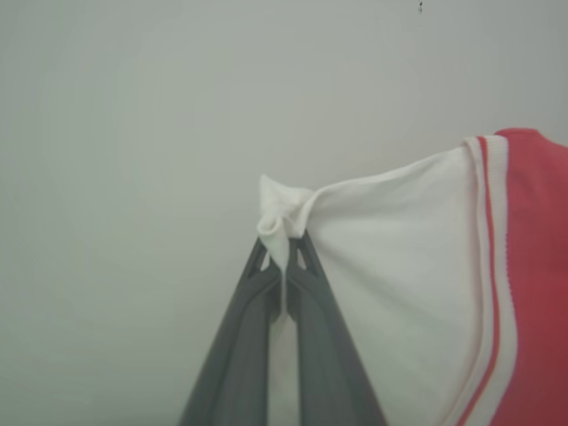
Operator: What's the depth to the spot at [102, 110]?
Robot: 29.1 cm
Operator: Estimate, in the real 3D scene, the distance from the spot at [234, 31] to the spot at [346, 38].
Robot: 10.6 cm
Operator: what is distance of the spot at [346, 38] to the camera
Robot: 28.7 cm
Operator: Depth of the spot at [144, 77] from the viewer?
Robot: 28.7 cm
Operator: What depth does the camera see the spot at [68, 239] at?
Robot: 31.1 cm
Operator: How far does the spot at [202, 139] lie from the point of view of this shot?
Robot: 29.9 cm
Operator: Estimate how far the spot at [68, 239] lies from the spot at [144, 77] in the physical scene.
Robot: 17.9 cm
